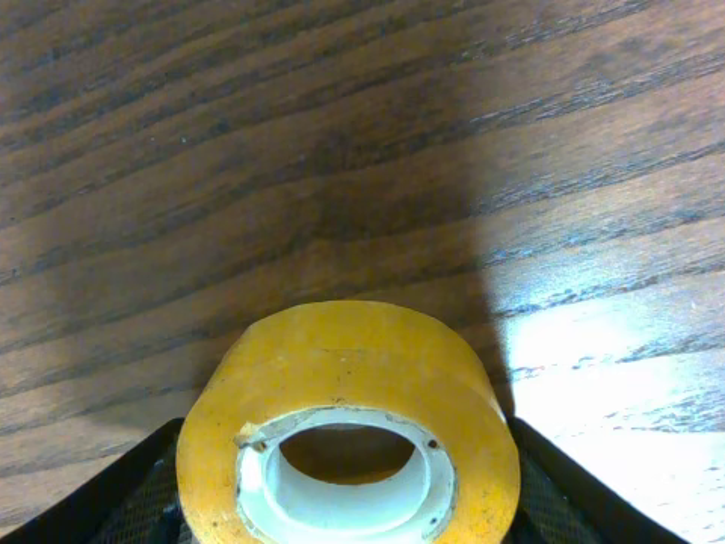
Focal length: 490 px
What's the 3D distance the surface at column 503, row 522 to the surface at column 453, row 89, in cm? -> 6.8 cm
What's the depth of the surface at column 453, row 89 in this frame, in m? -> 0.076 m
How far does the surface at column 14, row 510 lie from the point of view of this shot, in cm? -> 10.8 cm
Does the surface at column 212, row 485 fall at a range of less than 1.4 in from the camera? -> No
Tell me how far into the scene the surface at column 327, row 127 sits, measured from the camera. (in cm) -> 7.8 cm
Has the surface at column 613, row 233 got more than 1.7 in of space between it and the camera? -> Yes
